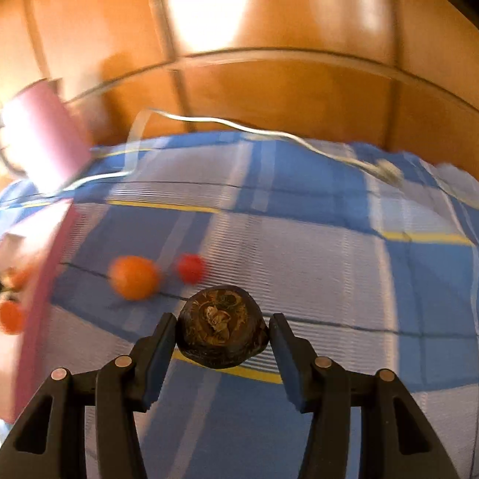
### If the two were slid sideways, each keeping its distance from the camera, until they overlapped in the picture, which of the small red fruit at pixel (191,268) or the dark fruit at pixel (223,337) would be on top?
the dark fruit

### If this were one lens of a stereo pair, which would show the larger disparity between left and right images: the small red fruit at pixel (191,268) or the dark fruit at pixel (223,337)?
the dark fruit

